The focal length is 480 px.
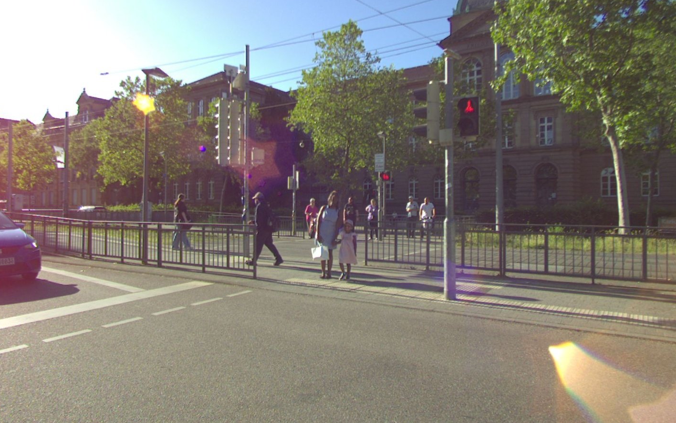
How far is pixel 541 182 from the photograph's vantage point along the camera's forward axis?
47.3m

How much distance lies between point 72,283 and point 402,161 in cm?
2770

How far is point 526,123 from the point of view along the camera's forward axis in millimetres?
47234

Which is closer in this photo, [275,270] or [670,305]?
[670,305]

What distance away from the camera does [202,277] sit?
30.5 feet

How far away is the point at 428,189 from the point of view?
56.5 meters

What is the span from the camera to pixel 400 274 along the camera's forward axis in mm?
9672

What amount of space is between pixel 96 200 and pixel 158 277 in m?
69.6

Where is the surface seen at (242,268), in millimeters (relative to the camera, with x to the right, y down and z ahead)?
(-2191, 1252, 10682)

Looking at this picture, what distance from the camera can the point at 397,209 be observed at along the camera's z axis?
192ft

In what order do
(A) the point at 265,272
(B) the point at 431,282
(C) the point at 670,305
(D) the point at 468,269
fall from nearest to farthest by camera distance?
(C) the point at 670,305
(B) the point at 431,282
(A) the point at 265,272
(D) the point at 468,269

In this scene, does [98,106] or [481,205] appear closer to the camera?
[481,205]

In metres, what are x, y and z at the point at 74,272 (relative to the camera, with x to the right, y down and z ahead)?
(-5.93, 1.34, 10.25)

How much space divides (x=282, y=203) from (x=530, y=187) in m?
24.9

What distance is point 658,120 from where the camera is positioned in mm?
22687

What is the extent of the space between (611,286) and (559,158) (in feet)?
134

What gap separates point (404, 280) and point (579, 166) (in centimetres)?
4263

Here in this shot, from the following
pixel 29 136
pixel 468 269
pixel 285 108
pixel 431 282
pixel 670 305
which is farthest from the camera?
pixel 285 108

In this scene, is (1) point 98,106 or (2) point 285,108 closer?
(2) point 285,108

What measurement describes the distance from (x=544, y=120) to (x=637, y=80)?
33245mm

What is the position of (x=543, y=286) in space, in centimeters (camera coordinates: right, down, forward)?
(337, 120, 826)

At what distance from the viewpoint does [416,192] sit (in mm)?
61335

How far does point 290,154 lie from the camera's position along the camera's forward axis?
51.5 m
